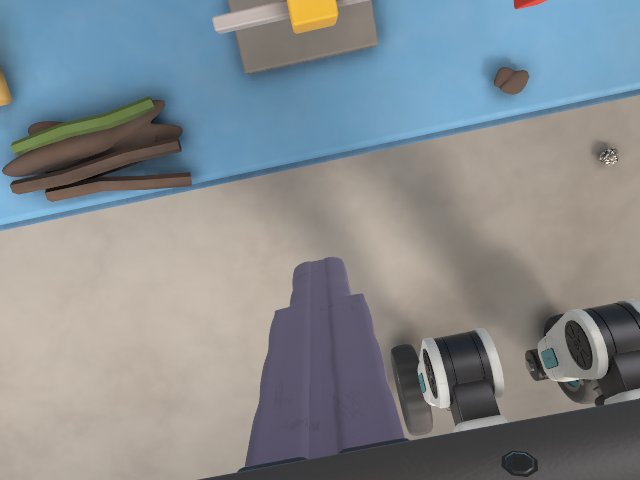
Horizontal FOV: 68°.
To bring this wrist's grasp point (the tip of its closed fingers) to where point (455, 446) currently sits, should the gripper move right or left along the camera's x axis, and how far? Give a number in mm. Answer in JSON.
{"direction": "right", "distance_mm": 19}

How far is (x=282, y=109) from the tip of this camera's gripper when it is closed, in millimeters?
503

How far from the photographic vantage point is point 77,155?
2.140 ft

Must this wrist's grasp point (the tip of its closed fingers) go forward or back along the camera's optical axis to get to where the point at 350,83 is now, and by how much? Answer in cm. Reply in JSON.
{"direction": "forward", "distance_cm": 45.0}

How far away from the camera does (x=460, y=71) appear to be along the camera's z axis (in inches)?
25.79

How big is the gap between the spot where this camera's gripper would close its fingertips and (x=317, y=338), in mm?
72

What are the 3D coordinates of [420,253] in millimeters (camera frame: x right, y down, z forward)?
(246, 33, 1168)

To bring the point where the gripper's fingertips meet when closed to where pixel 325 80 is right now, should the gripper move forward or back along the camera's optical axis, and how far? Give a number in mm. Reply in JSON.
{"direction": "forward", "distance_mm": 448}

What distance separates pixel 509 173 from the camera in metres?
1.118

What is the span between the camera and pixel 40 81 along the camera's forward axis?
2.133 feet

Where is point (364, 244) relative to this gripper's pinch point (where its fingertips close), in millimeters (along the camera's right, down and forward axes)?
(107, -9, 952)

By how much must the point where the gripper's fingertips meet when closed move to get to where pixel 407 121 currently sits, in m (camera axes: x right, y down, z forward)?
(0.122, -0.186, 0.465)

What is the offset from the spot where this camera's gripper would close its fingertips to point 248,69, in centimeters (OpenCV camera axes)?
(-9.5, -24.3, 41.9)

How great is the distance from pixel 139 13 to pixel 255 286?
69.7cm

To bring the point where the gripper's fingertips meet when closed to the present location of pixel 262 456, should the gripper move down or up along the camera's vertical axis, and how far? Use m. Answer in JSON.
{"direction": "down", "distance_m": 0.023}

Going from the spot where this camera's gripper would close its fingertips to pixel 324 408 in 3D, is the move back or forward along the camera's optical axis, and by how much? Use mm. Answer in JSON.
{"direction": "back", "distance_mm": 103}

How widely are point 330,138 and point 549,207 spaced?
71.1 cm

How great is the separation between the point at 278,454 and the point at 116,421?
138.3 centimetres

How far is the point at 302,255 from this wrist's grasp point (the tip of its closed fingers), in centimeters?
95.9

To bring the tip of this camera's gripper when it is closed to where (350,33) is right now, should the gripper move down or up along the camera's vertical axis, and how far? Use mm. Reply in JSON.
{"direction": "up", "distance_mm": 286}
